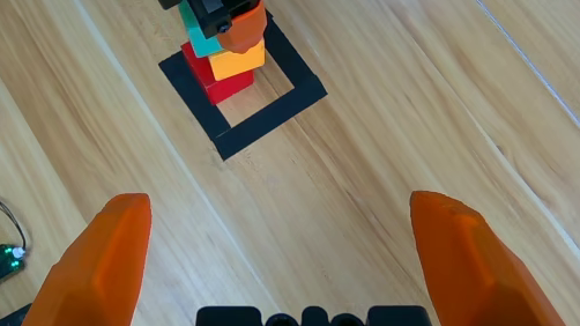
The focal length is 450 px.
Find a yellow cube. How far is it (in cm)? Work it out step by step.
Position in the image: (225, 63)
Opposite edges: (211, 69), (264, 53)
Size in the image = sqrt((264 - 211)^2 + (69 - 53)^2) = 55 px
Physical size: about 3.8 cm
Depth = focal length * physical size / size in the image = 450 * 3.8 / 55 = 31.1 cm
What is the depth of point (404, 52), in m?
0.379
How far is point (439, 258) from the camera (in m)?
0.125
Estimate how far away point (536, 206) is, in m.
0.356
